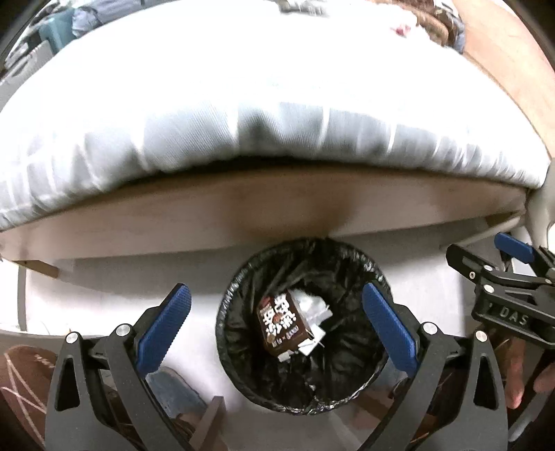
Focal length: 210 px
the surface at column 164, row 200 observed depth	17 centimeters
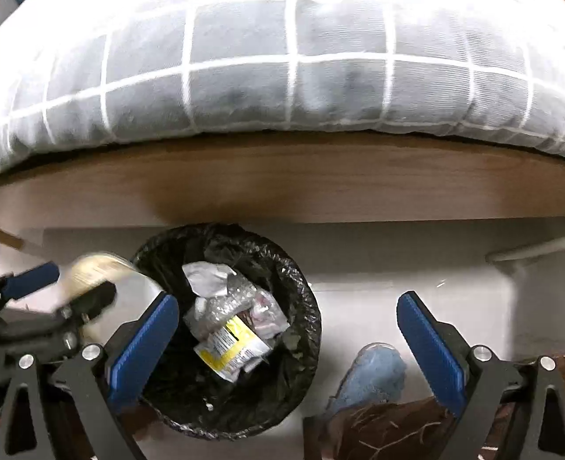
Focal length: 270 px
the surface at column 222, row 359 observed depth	40 centimeters
